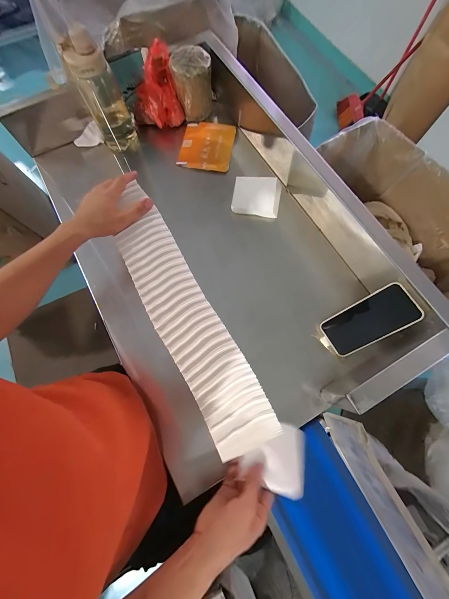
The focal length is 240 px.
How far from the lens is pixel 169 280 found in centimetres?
41.1

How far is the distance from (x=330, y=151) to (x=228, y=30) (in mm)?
436

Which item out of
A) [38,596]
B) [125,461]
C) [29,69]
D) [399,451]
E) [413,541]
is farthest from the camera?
[29,69]

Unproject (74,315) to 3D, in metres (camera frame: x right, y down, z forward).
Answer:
(-0.845, 0.087, 1.354)

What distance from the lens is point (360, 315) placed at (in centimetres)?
90.4

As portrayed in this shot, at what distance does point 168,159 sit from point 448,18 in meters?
1.483

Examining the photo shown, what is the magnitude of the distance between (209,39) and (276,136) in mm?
263

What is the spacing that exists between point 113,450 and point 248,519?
0.627 ft

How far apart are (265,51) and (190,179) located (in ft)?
3.149

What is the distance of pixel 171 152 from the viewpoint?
58.9 cm

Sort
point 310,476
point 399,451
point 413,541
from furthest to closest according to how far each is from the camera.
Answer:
point 399,451
point 310,476
point 413,541

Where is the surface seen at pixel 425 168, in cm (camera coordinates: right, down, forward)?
(59.9, -39.2, 71.7)

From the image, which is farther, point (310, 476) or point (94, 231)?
point (310, 476)

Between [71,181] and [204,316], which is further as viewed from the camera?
[71,181]

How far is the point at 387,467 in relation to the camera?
1.612 ft

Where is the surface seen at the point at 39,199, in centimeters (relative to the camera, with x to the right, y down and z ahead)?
(-91.5, -49.2, 118.7)

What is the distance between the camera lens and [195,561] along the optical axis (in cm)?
28.4

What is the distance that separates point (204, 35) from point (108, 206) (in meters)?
0.520

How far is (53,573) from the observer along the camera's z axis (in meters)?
0.169

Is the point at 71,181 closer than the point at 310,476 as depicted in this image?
No

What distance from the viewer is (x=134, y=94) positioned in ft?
1.857

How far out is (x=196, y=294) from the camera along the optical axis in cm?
40.4

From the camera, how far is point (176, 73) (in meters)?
0.523
